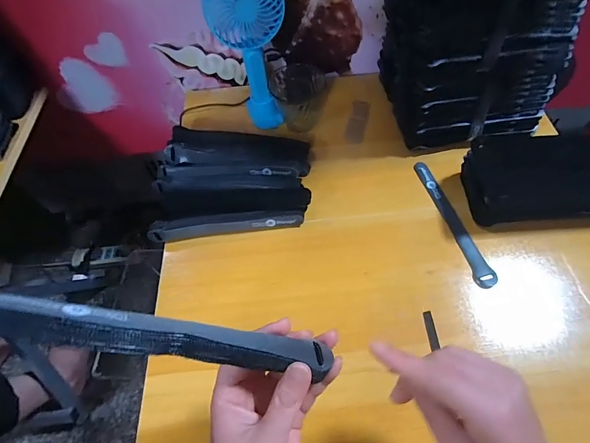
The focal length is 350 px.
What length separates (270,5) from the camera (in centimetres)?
48.9

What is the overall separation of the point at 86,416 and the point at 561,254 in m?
1.03

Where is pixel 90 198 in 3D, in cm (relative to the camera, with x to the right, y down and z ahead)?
(-74.7, -8.6, 132.9)

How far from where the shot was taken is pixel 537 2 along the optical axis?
40.5 centimetres

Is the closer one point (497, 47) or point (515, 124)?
point (497, 47)

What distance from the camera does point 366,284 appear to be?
0.42 metres

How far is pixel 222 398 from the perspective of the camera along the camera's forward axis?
23.6cm

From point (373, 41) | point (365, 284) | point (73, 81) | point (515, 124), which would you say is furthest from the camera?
point (73, 81)

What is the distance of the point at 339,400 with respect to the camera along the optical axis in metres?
0.37

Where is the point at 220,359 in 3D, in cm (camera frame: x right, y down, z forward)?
(-4.4, 8.3, 21.1)

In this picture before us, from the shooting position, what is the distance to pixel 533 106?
502mm

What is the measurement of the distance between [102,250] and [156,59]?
2.190ft

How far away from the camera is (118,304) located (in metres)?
1.00

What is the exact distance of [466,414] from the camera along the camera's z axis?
0.652 feet

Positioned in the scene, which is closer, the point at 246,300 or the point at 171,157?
the point at 246,300

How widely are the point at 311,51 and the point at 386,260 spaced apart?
44.8 cm

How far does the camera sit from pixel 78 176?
1293 millimetres

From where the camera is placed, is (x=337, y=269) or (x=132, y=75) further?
(x=132, y=75)

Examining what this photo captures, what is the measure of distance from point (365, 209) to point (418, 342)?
0.19 m

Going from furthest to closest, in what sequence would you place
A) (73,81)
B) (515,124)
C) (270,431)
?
1. (73,81)
2. (515,124)
3. (270,431)

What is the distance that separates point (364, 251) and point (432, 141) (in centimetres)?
21.0

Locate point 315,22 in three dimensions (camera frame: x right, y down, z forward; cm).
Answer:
(4.0, -35.6, 61.7)

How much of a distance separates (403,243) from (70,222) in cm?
124.8
